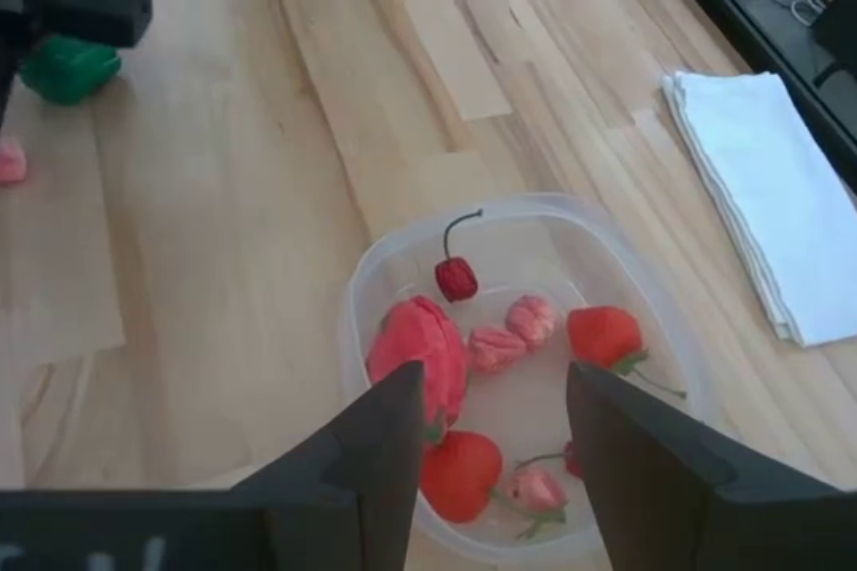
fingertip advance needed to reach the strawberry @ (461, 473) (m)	0.09
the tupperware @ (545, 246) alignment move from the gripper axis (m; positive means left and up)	[-0.05, -0.04]
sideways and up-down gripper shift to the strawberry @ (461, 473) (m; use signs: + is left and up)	[+0.01, -0.10]
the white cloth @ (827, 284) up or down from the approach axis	down
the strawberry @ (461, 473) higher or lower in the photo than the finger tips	lower
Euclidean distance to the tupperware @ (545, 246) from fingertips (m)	0.23
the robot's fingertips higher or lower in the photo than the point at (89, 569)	higher
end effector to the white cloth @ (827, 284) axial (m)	0.23
